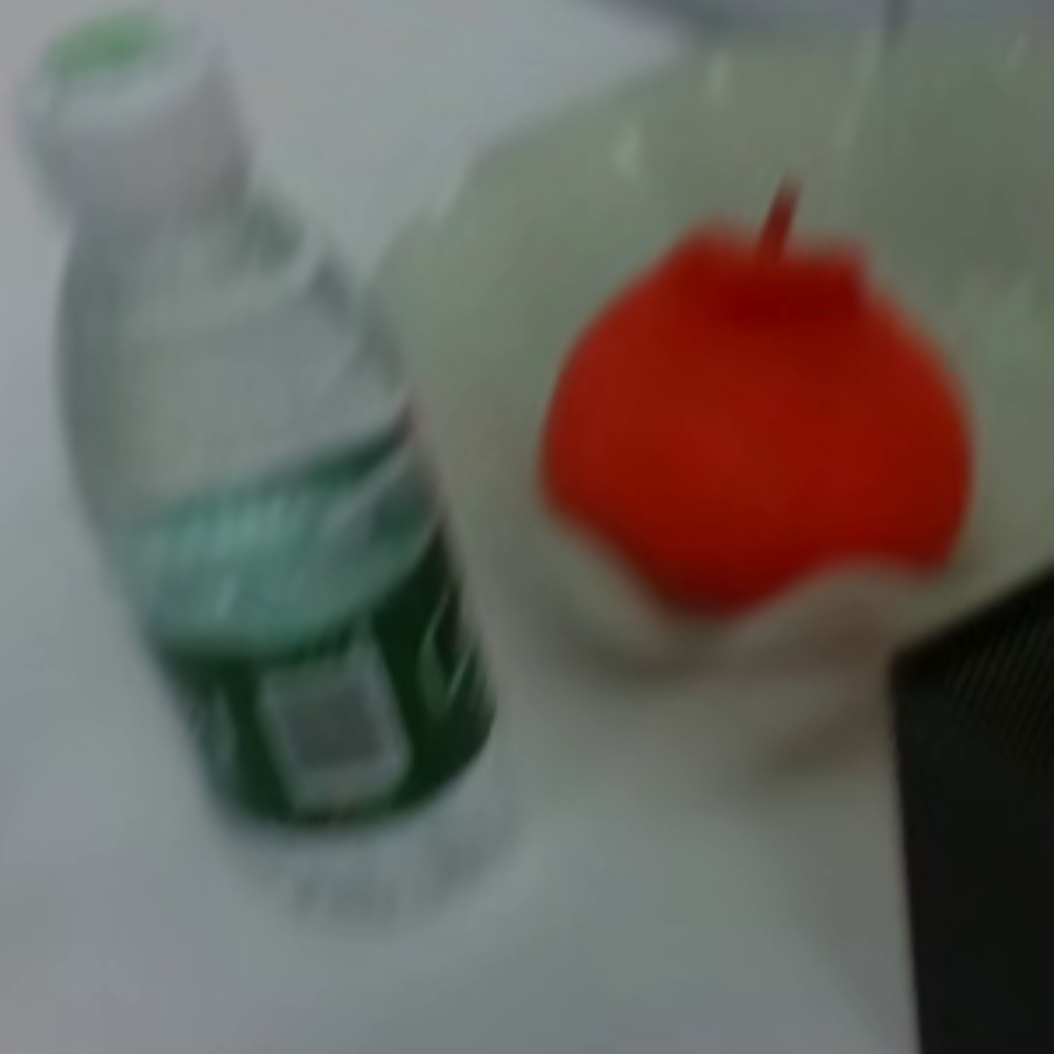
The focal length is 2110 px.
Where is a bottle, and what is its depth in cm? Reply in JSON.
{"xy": [260, 495], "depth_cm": 34.1}
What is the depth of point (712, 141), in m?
0.524
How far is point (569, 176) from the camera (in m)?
0.513
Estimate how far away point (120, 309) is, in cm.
32.9
